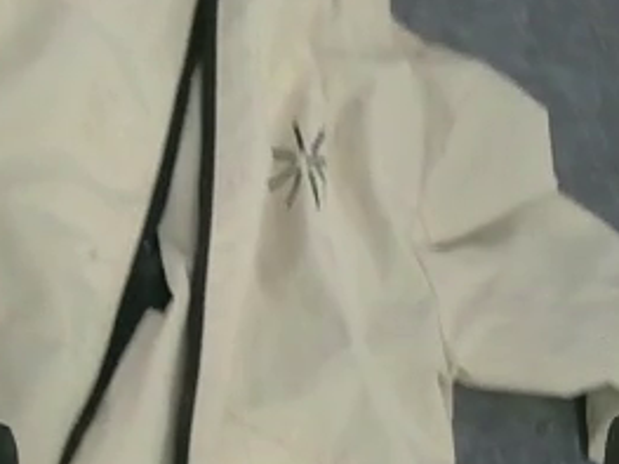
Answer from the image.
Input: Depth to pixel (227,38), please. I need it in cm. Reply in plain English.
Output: The camera sees pixel (227,38) at a depth of 56.3 cm.
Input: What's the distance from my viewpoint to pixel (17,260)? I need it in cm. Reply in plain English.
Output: In this image, the depth of pixel (17,260) is roughly 47.4 cm.
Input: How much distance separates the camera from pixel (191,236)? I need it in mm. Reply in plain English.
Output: From the lens, pixel (191,236) is about 512 mm away.
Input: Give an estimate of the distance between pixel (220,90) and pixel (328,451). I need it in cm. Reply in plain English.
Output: The distance from pixel (220,90) to pixel (328,451) is 19.7 cm.
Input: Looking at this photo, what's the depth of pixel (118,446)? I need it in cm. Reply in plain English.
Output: Pixel (118,446) appears at a camera distance of 44.4 cm.
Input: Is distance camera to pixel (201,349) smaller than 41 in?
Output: Yes
